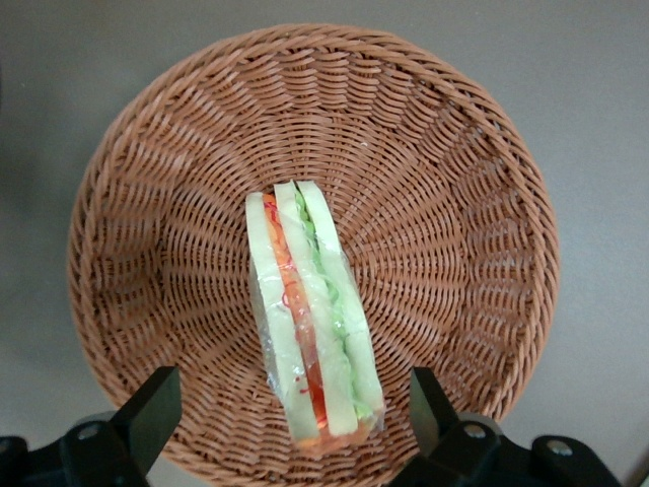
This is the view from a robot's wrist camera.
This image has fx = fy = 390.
Operator: After a 6.2 cm push forward along its pointing axis, is the end effector still shy of the round basket near (153, 203)?
Robot: Yes
Operator: My hand camera: how far up or down to the round basket near (153, 203) from my aim?
Robot: Up: 6.5 cm
Operator: right shift needed to reach the round basket near (153, 203)?
Robot: No
